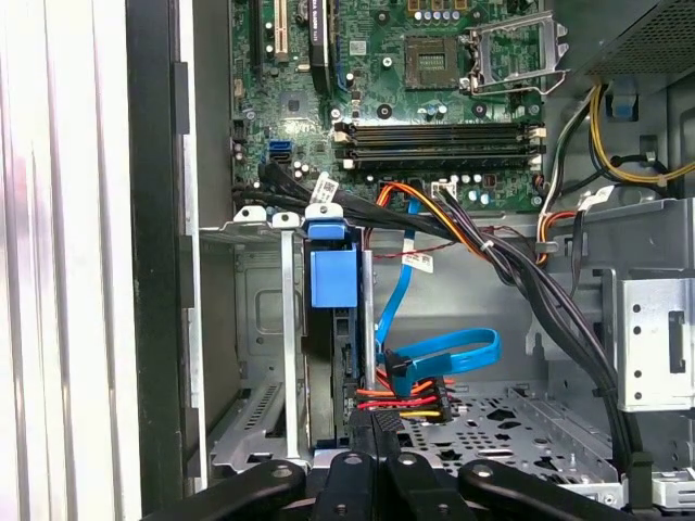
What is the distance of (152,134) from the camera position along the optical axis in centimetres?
18.2

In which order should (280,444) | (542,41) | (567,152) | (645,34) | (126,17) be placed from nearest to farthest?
(126,17) < (280,444) < (645,34) < (542,41) < (567,152)

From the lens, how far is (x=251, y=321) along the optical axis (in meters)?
0.354

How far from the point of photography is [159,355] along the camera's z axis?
0.183 m

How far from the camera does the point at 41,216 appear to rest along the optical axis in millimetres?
359

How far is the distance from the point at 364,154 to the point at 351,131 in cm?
2.0

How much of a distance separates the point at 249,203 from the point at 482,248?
0.172m

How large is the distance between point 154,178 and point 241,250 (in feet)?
0.565

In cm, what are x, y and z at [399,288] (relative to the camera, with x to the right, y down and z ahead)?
(3.6, 1.5, 28.7)

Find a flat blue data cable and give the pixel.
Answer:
[456, 352]

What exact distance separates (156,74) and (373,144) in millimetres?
180

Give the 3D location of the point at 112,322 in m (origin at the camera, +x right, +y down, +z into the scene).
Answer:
(-0.196, 0.048, 0.360)

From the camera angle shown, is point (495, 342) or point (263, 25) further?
point (263, 25)

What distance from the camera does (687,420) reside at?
20.2 centimetres

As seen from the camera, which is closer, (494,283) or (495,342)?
(495,342)

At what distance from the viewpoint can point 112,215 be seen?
36.0 cm

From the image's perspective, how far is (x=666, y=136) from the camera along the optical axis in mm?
348

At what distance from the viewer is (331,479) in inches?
4.12
